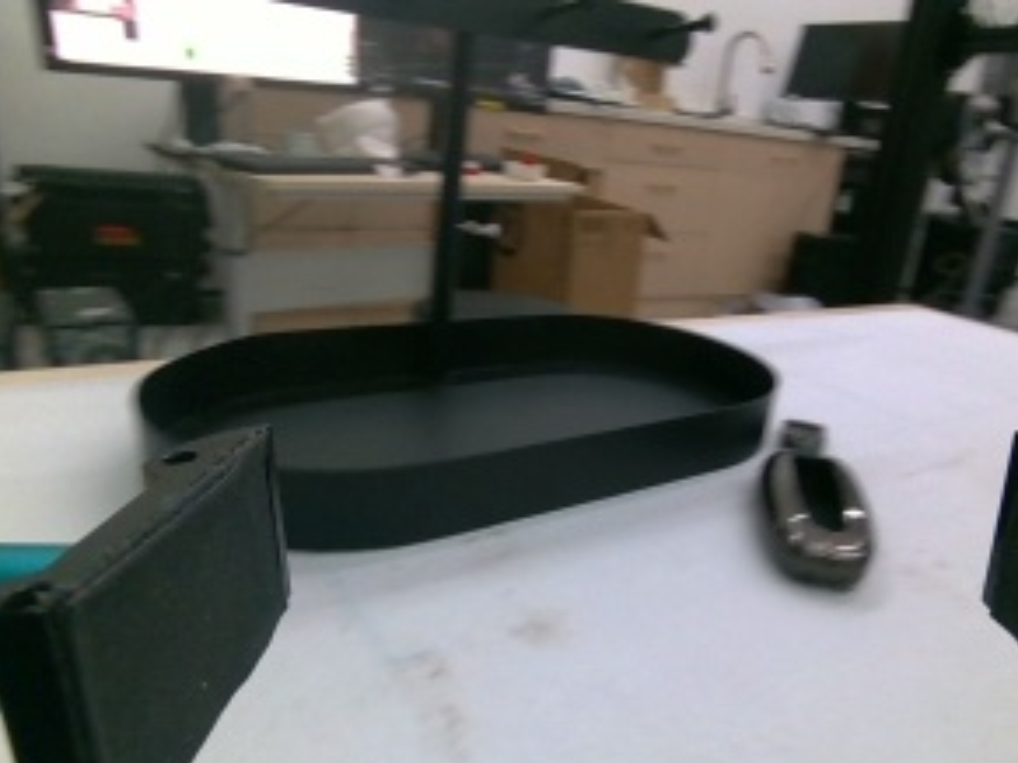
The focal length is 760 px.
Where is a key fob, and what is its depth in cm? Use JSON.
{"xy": [813, 509], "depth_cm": 27.9}
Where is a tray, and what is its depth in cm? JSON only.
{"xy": [456, 421], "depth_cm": 36.4}
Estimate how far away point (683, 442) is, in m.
0.32
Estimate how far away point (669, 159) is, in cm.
298.1
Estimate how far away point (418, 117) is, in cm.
236.8
